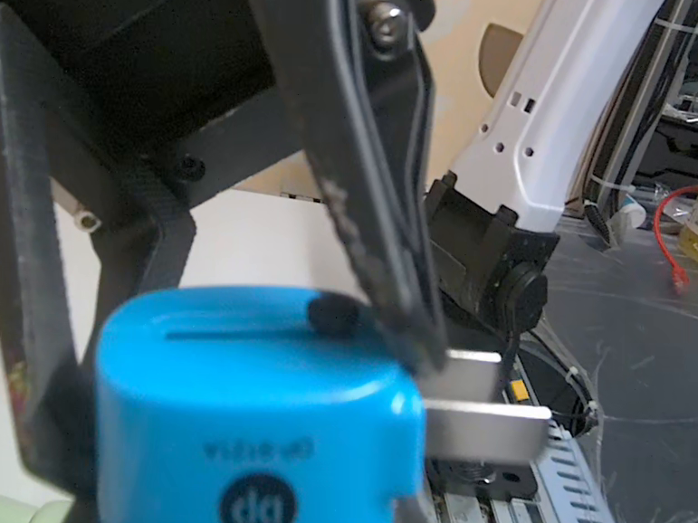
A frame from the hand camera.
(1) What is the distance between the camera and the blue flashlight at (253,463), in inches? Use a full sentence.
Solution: From the viewpoint of this photo, the blue flashlight at (253,463) is 2.7 inches away.
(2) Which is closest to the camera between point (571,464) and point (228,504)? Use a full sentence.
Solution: Between point (228,504) and point (571,464), the nearer to the camera turns out to be point (228,504).
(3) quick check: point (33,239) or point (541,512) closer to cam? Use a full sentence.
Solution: Measured from the camera, the closer of point (33,239) and point (541,512) is point (33,239).
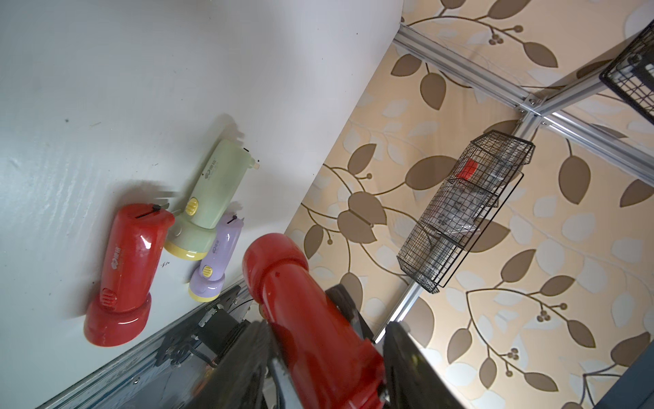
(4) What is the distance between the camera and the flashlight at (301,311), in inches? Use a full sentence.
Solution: From the viewpoint of this photo, the flashlight at (301,311) is 4.8 inches away.
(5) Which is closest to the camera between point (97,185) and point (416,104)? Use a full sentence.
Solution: Between point (416,104) and point (97,185), the nearer to the camera turns out to be point (97,185).
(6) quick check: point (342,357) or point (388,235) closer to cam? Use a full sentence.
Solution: Measured from the camera, the closer of point (342,357) and point (388,235) is point (342,357).
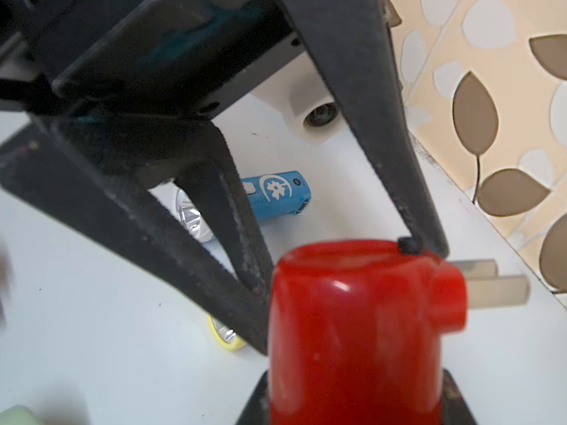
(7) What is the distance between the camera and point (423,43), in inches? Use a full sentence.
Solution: From the viewpoint of this photo, point (423,43) is 21.1 inches away.
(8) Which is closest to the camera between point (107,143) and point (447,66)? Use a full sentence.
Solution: Between point (447,66) and point (107,143), the nearer to the camera turns out to be point (107,143).
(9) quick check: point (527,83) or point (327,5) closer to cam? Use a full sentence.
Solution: Measured from the camera, the closer of point (527,83) and point (327,5) is point (327,5).
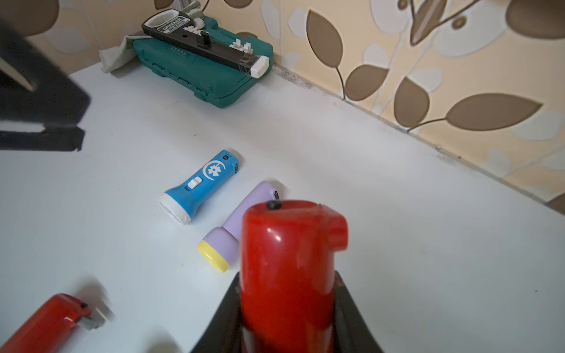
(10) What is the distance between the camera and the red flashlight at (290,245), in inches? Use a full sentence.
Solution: From the viewpoint of this photo, the red flashlight at (290,245) is 2.5 inches away.
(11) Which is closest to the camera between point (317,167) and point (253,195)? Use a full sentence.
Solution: Between point (253,195) and point (317,167), the nearer to the camera turns out to be point (253,195).
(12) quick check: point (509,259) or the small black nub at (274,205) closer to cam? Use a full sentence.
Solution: Measured from the camera, the closer of point (509,259) and the small black nub at (274,205) is the small black nub at (274,205).
